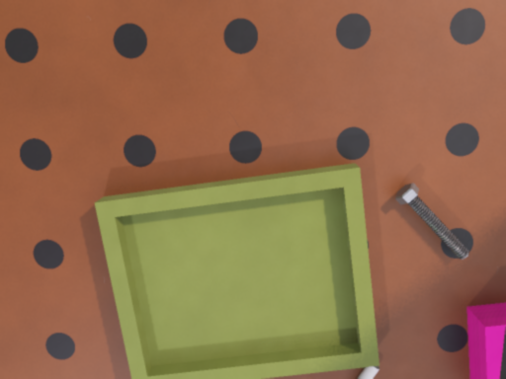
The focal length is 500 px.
**Question:** How far forward is the block seen at 485,340, measured from the fingertips along where the gripper points? No need to be exact. Reply in plain English.
**Answer:** About 11 cm, forward only.

**Question:** lateral delta fingertips to the block seen at 485,340
No need to be exact. Reply in plain English.
**Answer:** Maybe 10 cm to the right.

**Question:** Move the jaws to point at the spot at 151,57: how far each way? No need to be exact. Reply in plain English.
**Answer:** 5 cm to the left and 7 cm up to line up with the spot at 151,57.

**Question:** left or right for the bolt seen at 431,219
Reply in plain English.
**Answer:** Pretty sure it's right.

